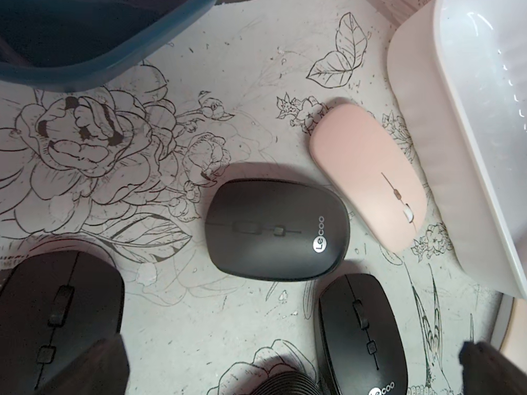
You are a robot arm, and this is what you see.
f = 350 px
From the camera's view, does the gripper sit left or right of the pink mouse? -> Left.
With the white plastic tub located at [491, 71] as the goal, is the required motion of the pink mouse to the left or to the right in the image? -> Right.
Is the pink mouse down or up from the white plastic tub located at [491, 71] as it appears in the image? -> Down.
